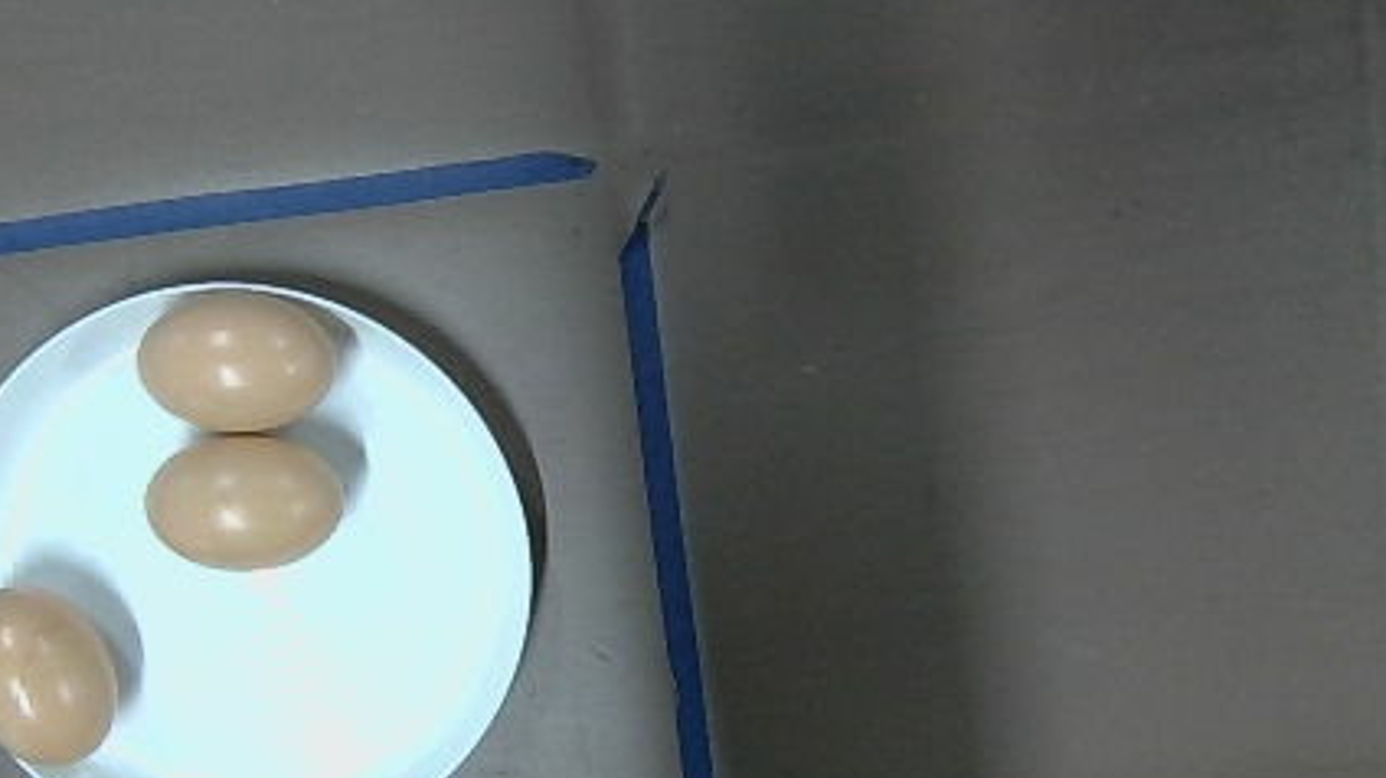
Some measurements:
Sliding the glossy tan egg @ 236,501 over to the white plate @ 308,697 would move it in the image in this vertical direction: down.
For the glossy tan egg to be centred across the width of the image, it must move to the right.
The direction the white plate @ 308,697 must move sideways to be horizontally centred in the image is right.
